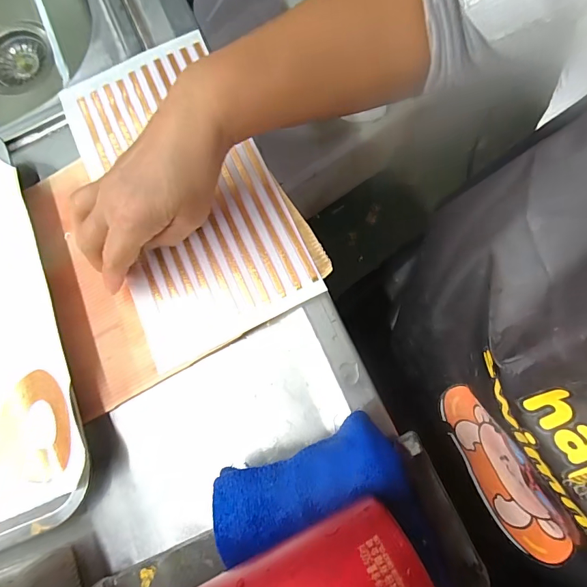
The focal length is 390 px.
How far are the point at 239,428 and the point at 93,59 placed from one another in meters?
0.384

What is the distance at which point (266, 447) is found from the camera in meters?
0.291

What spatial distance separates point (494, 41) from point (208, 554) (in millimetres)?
378

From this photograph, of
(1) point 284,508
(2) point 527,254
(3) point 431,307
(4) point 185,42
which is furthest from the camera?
(4) point 185,42

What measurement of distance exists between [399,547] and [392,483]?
0.054 meters

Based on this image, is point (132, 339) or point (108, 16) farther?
point (108, 16)

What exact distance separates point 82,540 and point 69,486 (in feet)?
0.172

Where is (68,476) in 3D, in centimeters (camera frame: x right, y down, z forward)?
(-16.5, 13.5, 28.7)

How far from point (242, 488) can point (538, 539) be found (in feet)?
0.657

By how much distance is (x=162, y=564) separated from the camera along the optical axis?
0.875ft

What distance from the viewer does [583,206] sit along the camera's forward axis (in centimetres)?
15.3

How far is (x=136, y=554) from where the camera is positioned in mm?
283

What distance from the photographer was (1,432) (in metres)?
0.320

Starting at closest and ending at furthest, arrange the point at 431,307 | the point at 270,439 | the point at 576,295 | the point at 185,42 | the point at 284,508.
the point at 576,295, the point at 284,508, the point at 431,307, the point at 270,439, the point at 185,42

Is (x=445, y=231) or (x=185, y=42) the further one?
(x=185, y=42)

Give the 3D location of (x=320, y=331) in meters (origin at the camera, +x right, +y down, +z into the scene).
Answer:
(0.022, 0.030, 0.297)

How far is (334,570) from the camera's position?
0.167 m

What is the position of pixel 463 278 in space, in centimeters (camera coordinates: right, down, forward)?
(9.8, -0.8, 22.0)

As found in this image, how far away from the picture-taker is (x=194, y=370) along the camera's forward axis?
316mm

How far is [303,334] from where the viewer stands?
0.984ft

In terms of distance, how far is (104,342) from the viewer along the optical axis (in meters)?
0.325

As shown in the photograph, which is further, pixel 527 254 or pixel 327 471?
pixel 327 471
